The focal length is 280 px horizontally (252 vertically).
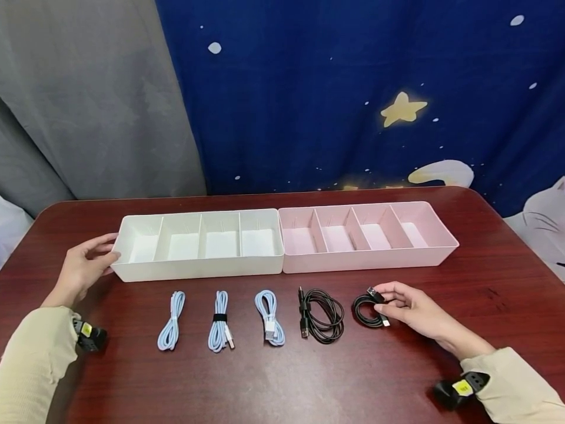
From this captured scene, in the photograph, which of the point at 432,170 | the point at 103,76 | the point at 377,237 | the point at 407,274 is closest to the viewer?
the point at 103,76

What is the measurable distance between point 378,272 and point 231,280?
26.6 centimetres

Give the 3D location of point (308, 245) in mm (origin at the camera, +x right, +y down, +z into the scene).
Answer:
(49, 72, 545)

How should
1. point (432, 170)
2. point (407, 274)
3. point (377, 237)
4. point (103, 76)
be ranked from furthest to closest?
point (432, 170)
point (377, 237)
point (407, 274)
point (103, 76)

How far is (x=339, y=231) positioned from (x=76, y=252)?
46.1 cm

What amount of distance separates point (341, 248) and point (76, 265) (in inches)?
17.34

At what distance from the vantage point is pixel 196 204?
2.014 feet

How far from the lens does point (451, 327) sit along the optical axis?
37.5cm

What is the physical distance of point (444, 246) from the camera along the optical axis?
1.613 feet

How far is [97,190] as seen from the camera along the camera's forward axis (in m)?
0.592

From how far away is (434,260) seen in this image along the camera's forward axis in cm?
51.9

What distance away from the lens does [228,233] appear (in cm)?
55.1

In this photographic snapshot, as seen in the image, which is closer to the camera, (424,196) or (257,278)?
(257,278)

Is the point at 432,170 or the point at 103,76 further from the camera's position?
the point at 432,170

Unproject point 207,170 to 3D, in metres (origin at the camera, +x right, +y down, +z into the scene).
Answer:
(-0.159, -0.098, 0.577)

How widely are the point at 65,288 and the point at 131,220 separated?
0.545 ft

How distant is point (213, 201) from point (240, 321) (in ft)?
1.005

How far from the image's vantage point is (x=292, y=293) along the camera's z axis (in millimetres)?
472

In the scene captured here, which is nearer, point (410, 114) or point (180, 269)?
point (180, 269)

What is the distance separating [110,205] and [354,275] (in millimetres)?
555

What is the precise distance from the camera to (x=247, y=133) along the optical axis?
51.8cm

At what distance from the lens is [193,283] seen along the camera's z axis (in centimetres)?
47.7

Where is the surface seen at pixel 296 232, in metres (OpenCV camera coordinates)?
(0.028, 0.047, 0.569)
